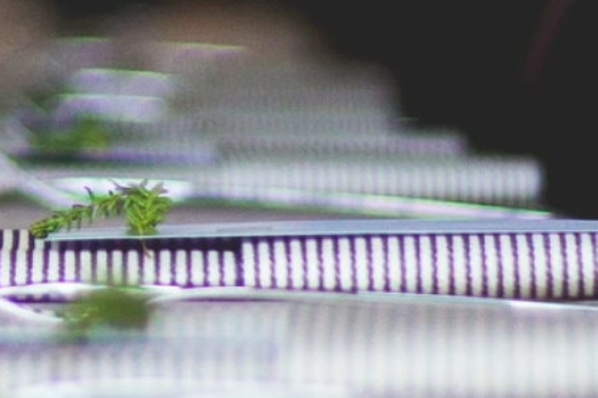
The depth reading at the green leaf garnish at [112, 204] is 981 mm.
